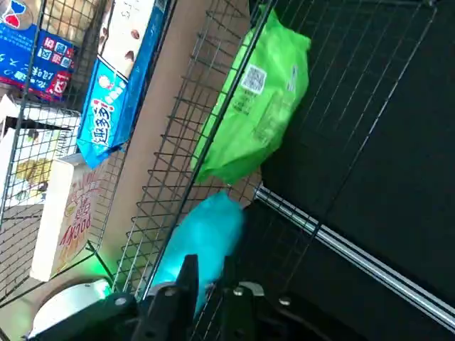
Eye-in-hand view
If the jaws kept going straight ahead, would they pass within 1 inch of the teal chips packet located at (202, 239)? Return a boolean.
True

Am I, at my fingertips, closer than 3 inches to the green chips packet located at (259, 106)? Return a boolean.
False

How far forward must the end effector still travel before its fingertips come level with the teal chips packet located at (202, 239)? (Unit: inches) Number only.
2.7

